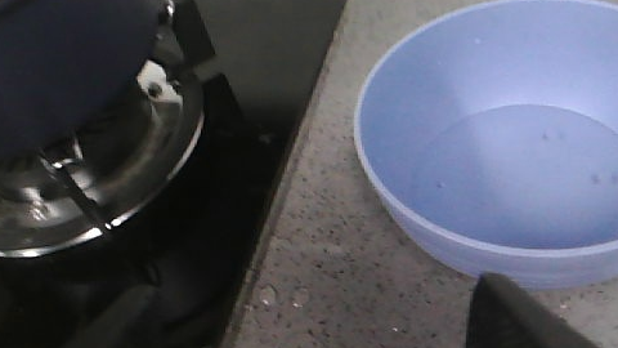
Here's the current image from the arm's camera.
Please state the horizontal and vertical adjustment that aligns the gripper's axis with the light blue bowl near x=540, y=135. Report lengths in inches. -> 4.6 in right, 1.4 in down
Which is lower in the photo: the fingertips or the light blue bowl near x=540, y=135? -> the fingertips
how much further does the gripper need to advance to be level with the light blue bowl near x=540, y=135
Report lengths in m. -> roughly 0.208 m
